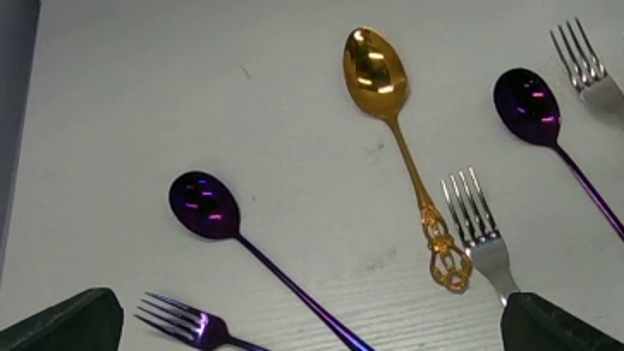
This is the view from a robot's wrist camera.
Sliding the gold spoon at pixel x=373, y=71 straight sideways in the image until it meets the purple spoon at pixel x=201, y=203, which direction would it travel: right or left?
left
If this photo were mirrored top-to-bottom, would the gold spoon at pixel x=373, y=71 appear on the right or left of the purple spoon at pixel x=201, y=203?
right
